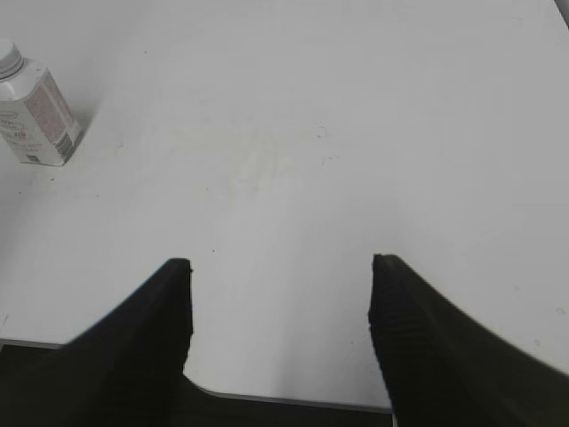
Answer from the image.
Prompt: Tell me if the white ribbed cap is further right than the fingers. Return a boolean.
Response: false

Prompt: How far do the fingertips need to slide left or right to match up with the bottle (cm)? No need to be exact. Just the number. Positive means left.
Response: 21

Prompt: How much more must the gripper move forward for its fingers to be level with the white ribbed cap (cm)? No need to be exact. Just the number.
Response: 29

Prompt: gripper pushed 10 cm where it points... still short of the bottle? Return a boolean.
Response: true

